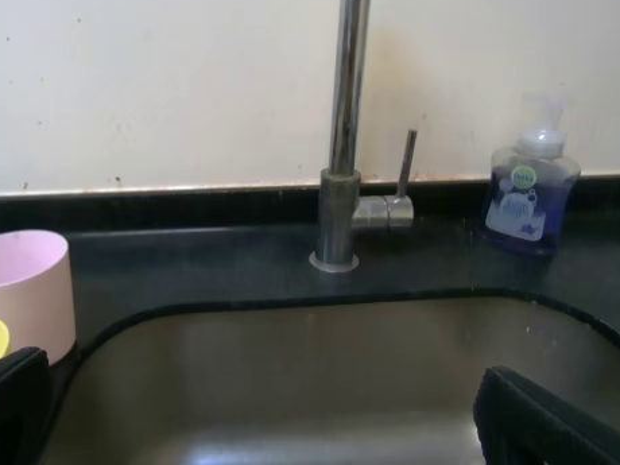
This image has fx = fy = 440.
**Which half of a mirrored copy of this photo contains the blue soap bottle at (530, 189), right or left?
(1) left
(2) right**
1

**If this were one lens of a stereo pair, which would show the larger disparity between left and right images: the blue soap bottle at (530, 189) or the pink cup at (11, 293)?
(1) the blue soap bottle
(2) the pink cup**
2

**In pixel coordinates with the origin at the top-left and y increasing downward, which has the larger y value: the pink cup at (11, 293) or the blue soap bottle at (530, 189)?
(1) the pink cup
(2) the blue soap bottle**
1

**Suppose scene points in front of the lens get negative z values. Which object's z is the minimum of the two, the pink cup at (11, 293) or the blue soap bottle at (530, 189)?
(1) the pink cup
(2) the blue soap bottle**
2

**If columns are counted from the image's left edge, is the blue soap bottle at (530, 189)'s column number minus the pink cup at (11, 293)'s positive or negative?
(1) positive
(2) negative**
1

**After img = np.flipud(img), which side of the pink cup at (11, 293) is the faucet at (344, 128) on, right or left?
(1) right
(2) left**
1

